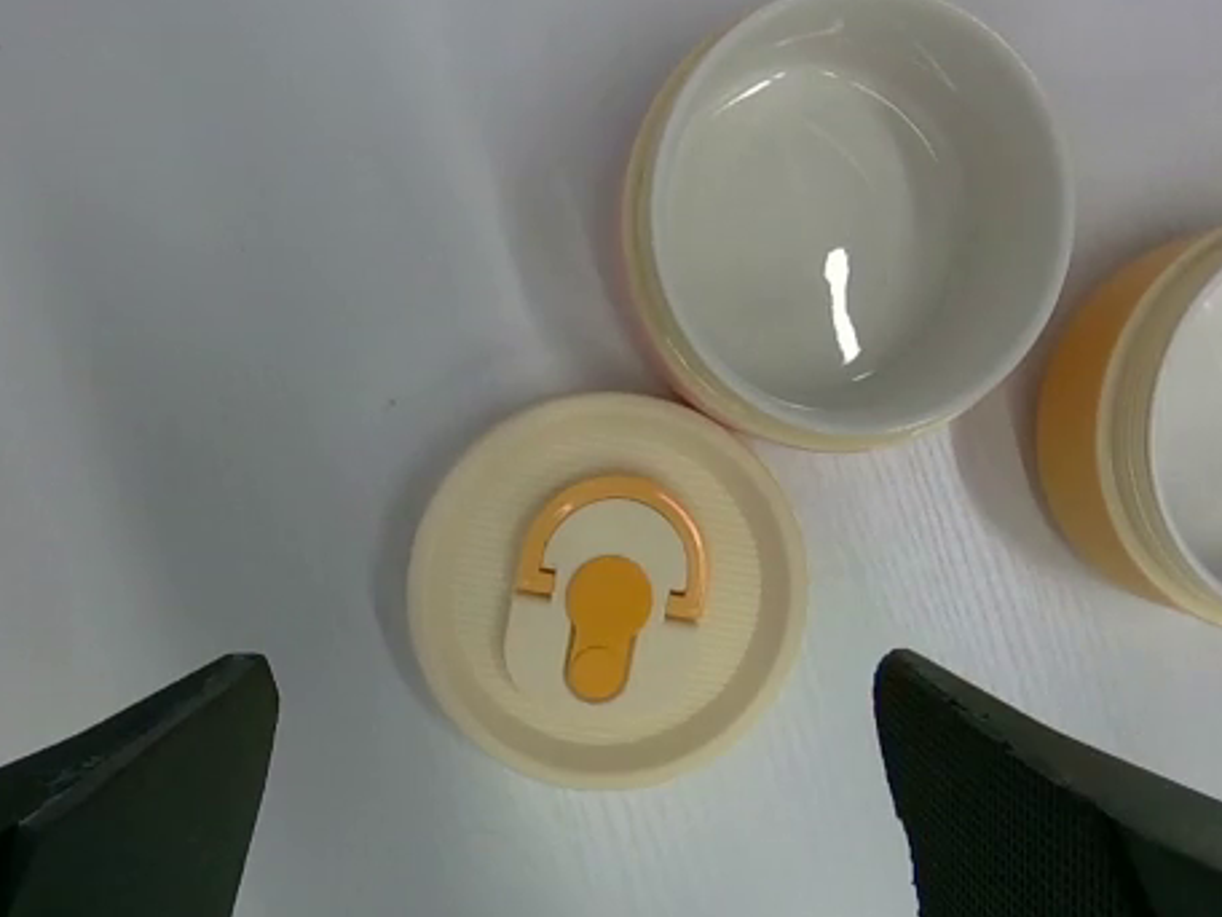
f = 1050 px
Estimate the bowl @ (850, 207)'s real width, not how big it looks in the image. I need it in m.
0.112 m
Estimate the lid @ (606, 580)'s real width, not how big it looks in the image. I need it in m.
0.114 m
Report the point-to-point distance between the bowl @ (850, 207) and the lid @ (606, 580). I need it in m.
0.126 m
